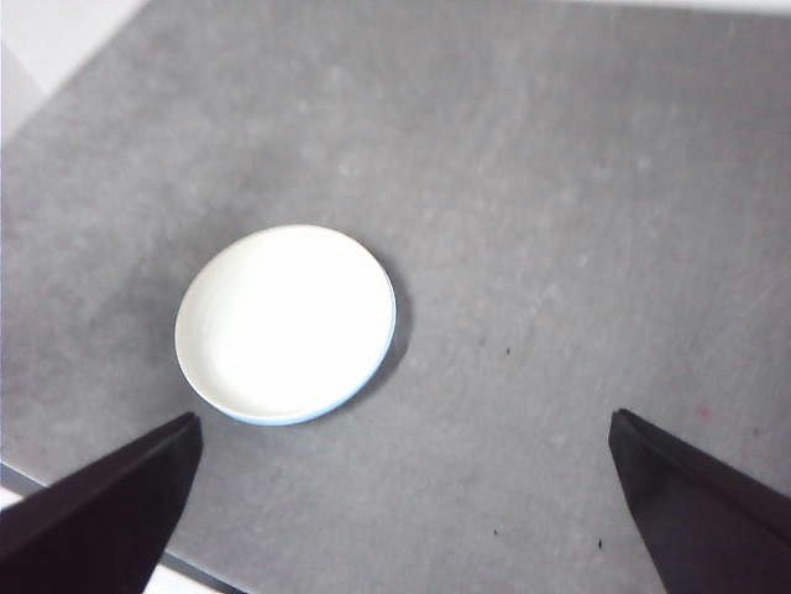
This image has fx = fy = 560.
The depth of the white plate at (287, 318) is 53.9 cm.
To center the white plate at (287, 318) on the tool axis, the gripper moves 11.4 cm left and 14.4 cm down.
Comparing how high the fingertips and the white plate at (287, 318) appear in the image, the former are lower.
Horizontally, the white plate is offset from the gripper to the left.
